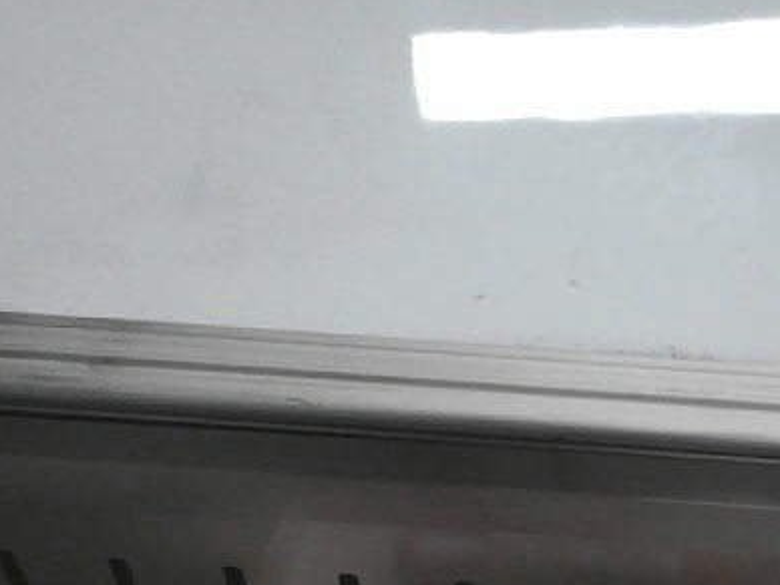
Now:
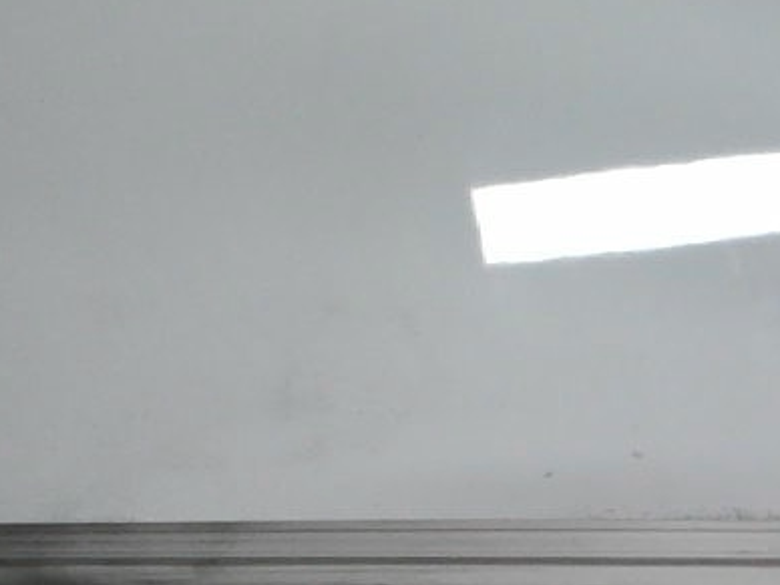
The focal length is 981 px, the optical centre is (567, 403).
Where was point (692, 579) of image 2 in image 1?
[620, 414]
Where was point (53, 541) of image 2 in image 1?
out of view
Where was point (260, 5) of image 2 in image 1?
out of view
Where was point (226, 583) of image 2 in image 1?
[124, 385]
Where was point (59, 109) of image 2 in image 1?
out of view
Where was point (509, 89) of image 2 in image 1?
out of view
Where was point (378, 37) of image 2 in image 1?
out of view
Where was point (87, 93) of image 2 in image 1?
out of view
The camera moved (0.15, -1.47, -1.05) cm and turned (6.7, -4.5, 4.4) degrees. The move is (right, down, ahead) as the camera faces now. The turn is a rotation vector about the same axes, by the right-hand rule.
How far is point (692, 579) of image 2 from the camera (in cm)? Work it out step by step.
In image 1: (620, 414)
Lens distortion: small
Corrected for the turn = (620, 414) rotated by (-6.7, 4.5, -4.4) degrees = (704, 523)
Disparity in y = 523 - 579 = -56 px
Pixels from centre = 523 - 403 = 120 px
Depth = (focal length * move down - pixels from centre * move ahead) / disparity = (981 * (-1.47) - 120 * (-1.05)) / (-56) = (-1442.07 - (-126)) / (-56) = -1316.07 / (-56) = 23.5 cm
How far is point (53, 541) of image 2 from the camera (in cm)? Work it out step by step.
In image 1: out of view, so can't triangulate
Depth by eye ≈ 25.3 cm
